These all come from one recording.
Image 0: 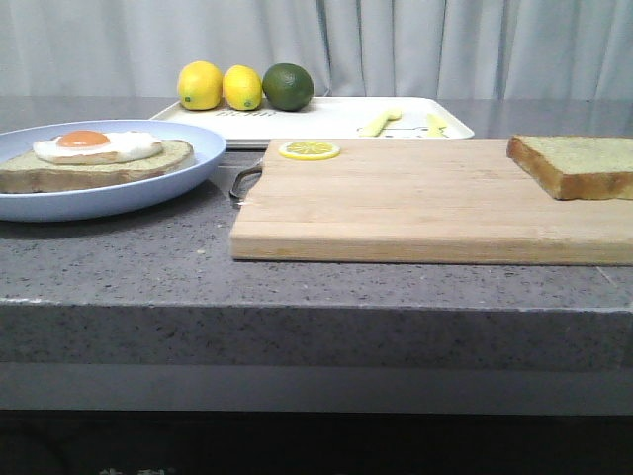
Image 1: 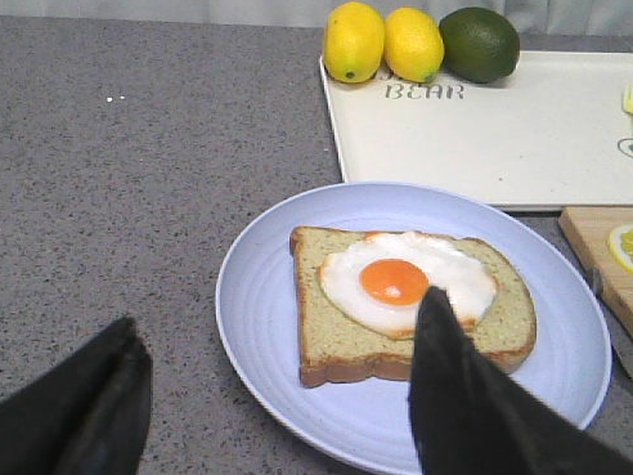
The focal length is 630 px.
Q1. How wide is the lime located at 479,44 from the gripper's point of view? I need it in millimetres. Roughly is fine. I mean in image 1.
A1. 69 millimetres

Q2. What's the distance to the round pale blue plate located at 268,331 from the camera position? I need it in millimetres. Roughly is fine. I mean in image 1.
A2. 374 millimetres

